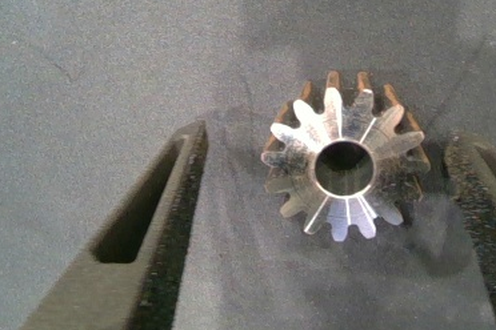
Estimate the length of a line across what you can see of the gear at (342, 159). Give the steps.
Actual size ≈ 4.1 cm
Opposite edges: (283, 194), (412, 118)
Size in the image = √((412 - 283)² + (194 - 118)²) = 150 px
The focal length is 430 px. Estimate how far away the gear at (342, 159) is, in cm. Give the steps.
Distance = focal length × actual size / size in the image = 430 × 4.1 / 150 = 11.8 cm
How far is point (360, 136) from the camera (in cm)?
11.4
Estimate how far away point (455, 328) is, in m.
0.155
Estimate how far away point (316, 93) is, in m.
0.127
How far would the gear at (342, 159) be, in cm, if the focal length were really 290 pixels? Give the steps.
Distance = focal length × actual size / size in the image = 290 × 4.1 / 150 = 7.9 cm
